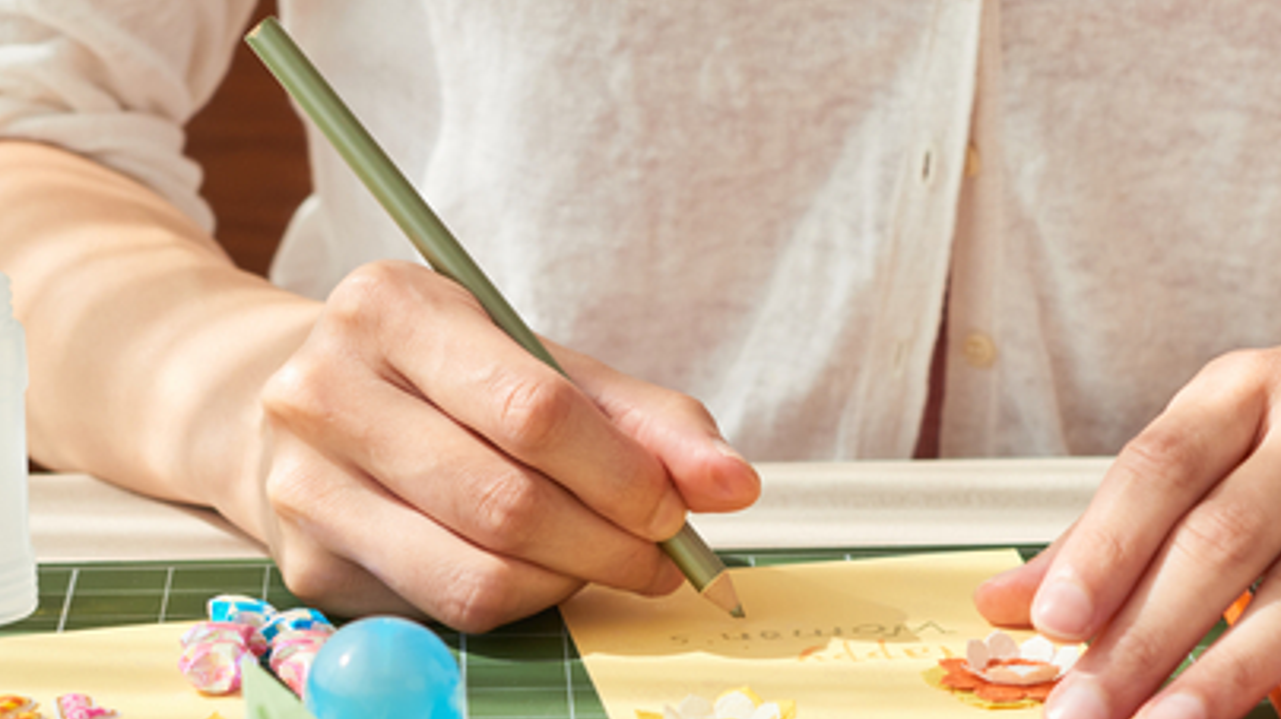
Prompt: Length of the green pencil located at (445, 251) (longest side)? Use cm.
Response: 18.7 cm

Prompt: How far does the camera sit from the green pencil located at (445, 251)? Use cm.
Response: 100.5 cm

